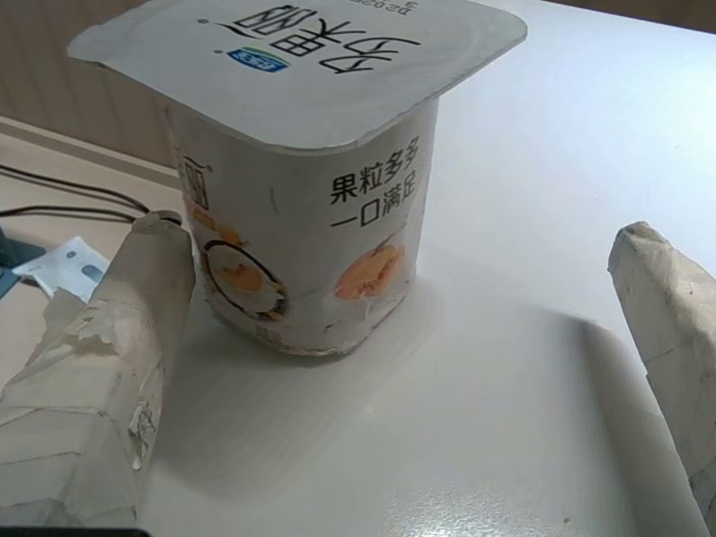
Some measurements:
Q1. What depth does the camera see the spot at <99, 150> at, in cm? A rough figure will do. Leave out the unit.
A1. 93

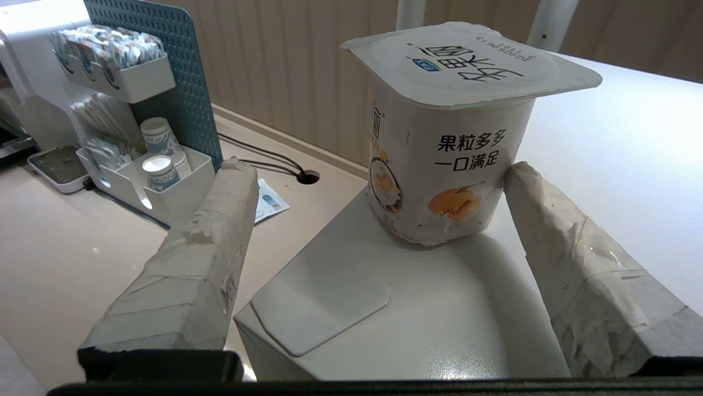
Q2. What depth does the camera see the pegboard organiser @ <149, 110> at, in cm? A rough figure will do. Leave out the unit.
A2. 82

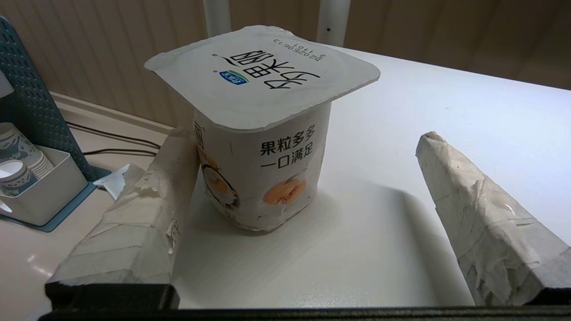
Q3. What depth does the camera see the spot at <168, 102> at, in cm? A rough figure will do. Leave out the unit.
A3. 83

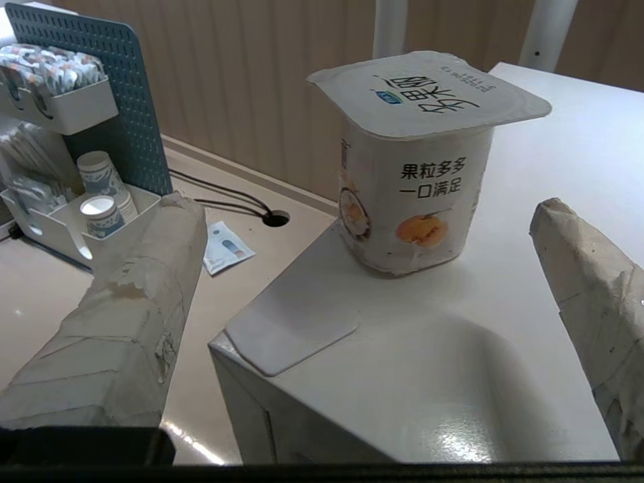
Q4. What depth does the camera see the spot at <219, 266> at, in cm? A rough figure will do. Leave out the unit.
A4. 83

